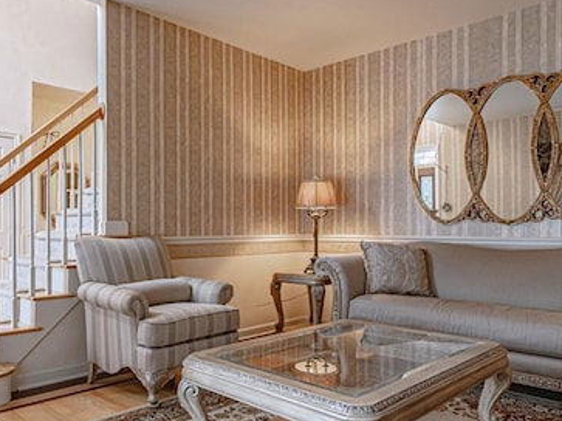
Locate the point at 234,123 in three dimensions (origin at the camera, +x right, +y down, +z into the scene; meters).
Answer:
(-0.43, -0.78, 4.36)

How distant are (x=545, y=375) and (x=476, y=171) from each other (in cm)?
173

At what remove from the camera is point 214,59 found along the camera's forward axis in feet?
13.8

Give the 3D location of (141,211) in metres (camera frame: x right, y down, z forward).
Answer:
(-1.06, 0.01, 3.56)

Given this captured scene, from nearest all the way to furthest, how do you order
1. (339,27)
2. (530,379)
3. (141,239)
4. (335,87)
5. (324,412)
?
1. (324,412)
2. (530,379)
3. (141,239)
4. (339,27)
5. (335,87)

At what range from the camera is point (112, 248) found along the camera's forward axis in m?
3.10

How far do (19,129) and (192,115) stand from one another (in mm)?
2448

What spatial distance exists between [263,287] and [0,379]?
2.47 m

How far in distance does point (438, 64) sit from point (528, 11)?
2.23 feet

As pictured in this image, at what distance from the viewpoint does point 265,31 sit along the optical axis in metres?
4.04

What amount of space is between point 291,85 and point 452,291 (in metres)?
2.58

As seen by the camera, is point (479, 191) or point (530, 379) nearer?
point (530, 379)

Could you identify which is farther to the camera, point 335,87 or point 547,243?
point 335,87

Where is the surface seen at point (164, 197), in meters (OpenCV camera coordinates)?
(-0.93, -0.10, 3.75)

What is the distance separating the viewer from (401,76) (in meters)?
4.35

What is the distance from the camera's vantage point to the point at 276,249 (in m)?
4.72

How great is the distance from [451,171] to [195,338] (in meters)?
2.48

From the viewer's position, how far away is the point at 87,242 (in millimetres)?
3003

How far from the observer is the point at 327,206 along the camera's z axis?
4.32 m

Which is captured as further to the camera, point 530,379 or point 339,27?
point 339,27

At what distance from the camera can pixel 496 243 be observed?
149 inches

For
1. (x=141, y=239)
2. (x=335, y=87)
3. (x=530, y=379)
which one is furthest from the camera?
(x=335, y=87)

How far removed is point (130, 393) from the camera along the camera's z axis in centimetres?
276
